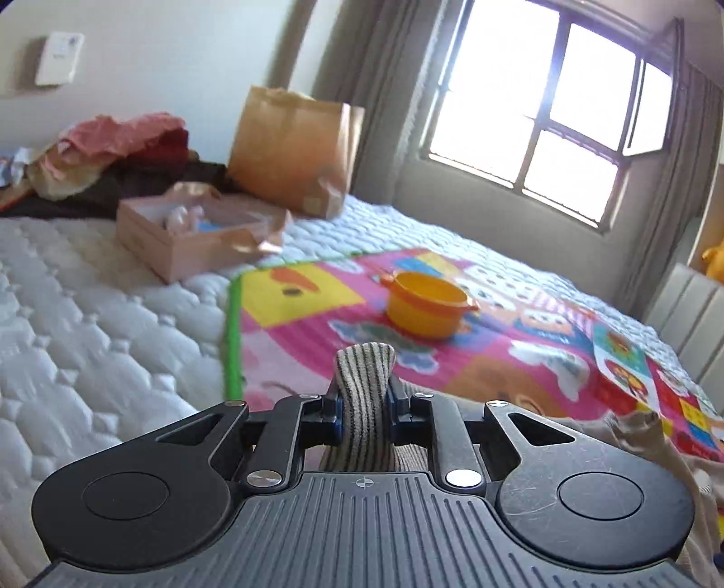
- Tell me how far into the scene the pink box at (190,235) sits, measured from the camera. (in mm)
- 420 mm
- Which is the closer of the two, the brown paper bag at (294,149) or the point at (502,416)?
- the point at (502,416)
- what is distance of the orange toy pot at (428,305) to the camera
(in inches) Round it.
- 18 in
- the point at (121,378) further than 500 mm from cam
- no
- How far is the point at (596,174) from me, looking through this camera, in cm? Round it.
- 199 cm
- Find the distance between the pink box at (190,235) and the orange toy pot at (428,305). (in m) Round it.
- 0.34 m
